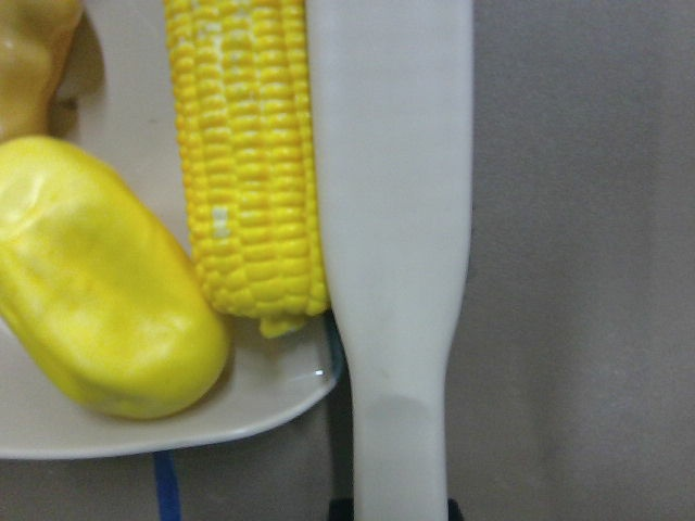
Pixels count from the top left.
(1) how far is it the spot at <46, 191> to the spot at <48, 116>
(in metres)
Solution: Approx. 0.056 m
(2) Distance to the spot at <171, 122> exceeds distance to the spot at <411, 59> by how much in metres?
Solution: Approx. 0.070 m
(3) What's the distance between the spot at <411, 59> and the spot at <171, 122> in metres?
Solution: Approx. 0.107 m
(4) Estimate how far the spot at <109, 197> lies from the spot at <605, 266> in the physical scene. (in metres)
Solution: Approx. 0.163 m
